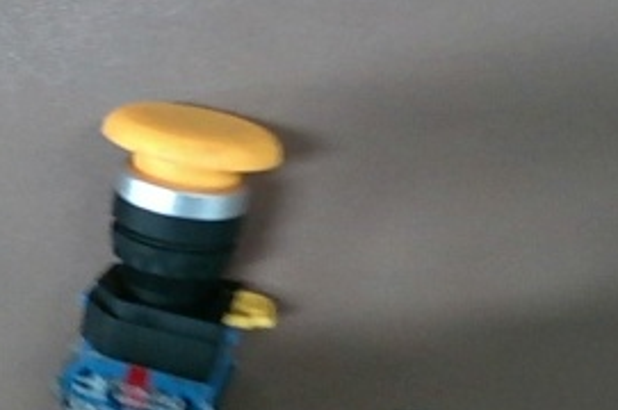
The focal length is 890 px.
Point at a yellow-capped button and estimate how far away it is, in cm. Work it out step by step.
Pixel: (185, 146)
Opposite edges: (106, 135), (282, 160)
Apparent size = sqrt((282 - 106)^2 + (160 - 135)^2) = 178 px
Physical size: about 3.8 cm
Distance from the camera = focal length * physical size / apparent size = 890 * 3.8 / 178 = 19.0 cm
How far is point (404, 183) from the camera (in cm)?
20.6
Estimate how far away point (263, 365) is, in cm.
21.6
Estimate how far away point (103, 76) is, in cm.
21.8
